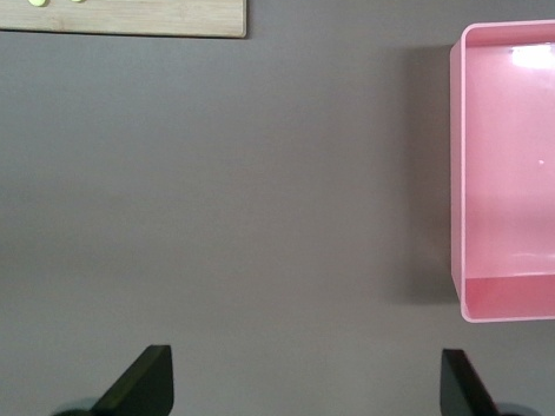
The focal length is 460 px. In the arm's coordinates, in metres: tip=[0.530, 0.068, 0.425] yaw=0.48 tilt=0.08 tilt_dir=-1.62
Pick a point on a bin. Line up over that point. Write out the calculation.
Bin: at (456, 167)
Where the gripper would land: (342, 177)
Gap right in the picture ≈ 0.131 m
Gap up in the picture ≈ 0.018 m
Picture right, in the arm's axes = (cos(yaw), sin(yaw)) = (cos(0.48), sin(0.48)) = (0.887, 0.462)
Picture up, in the arm's axes = (-sin(yaw), cos(yaw)) = (-0.462, 0.887)
Move = gap right × picture right + gap up × picture up = 0.131 × (0.887, 0.462) + 0.018 × (-0.462, 0.887) = (0.108, 0.076) m
New position = tip + move = (0.530, 0.068) + (0.108, 0.076) = (0.638, 0.144) m
Length of the move = √(0.108² + 0.076²) = 0.132 m
Lined up before moving (within 0.02 m)? 0.132 ≥ 0.02, so no
